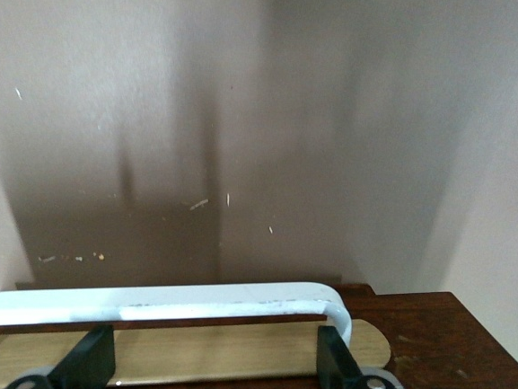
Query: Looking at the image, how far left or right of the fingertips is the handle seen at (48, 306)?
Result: 70 mm left.
